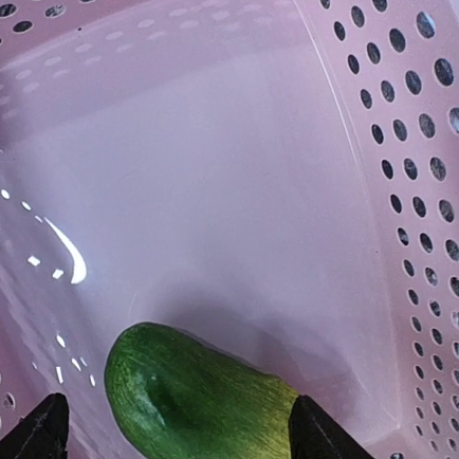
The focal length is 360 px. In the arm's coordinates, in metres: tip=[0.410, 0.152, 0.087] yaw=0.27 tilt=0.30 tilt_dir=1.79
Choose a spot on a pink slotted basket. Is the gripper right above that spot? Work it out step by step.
Pink slotted basket: pixel (262, 165)
Where the gripper would land: (178, 366)
Offset right in the image ≈ 0.036 m
Offset up in the image ≈ 0.071 m
Image right, in the arm's axes = (cos(yaw), sin(yaw)) = (cos(0.27), sin(0.27)) = (0.964, 0.267)
Image up, in the arm's axes = (-sin(yaw), cos(yaw)) = (-0.267, 0.964)
Move = offset right × image right + offset up × image up = 0.036 × (0.964, 0.267) + 0.071 × (-0.267, 0.964) = (0.016, 0.078) m
Target = tip + move = (0.410, 0.152) + (0.016, 0.078) = (0.426, 0.230) m
Distance to move = √(0.016² + 0.078²) = 0.080 m
Lined up (within 0.02 m)? 0.080 ≥ 0.02, so no
